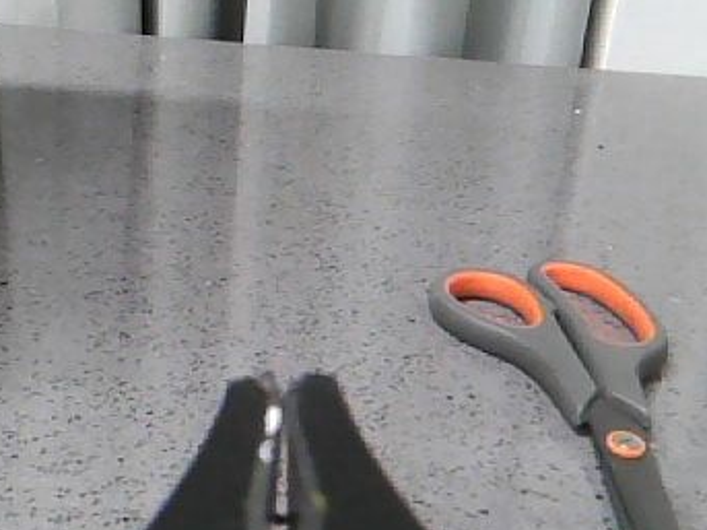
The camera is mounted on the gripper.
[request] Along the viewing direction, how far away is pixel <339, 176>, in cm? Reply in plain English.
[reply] The camera is separated from pixel <339, 176> by 49.8 cm.
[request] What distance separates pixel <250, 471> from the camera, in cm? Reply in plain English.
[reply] The estimated depth of pixel <250, 471> from the camera is 9.3 cm.
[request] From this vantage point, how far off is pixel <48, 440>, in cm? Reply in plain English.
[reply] Measured from the camera, pixel <48, 440> is 28.3 cm away.
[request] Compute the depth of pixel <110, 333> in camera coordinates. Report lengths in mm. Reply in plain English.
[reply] In camera coordinates, pixel <110, 333> has a depth of 339 mm.
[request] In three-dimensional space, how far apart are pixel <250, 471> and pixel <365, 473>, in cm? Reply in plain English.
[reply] The distance from pixel <250, 471> to pixel <365, 473> is 1.0 cm.
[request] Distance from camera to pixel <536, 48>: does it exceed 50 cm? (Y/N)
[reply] Y
